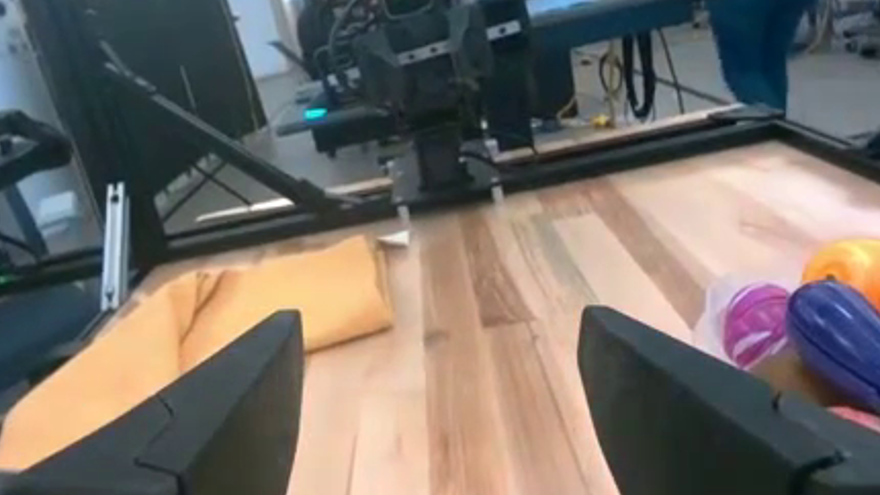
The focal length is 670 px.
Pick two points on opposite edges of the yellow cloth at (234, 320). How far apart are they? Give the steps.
Physical size ~ 31.7 cm
Endpoints: (13, 407), (383, 263)
Size in the image = sqrt((383 - 13)**2 + (407 - 263)**2) = 397 px
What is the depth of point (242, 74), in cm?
548.9
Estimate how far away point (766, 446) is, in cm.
6.2
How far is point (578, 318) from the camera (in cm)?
47.6
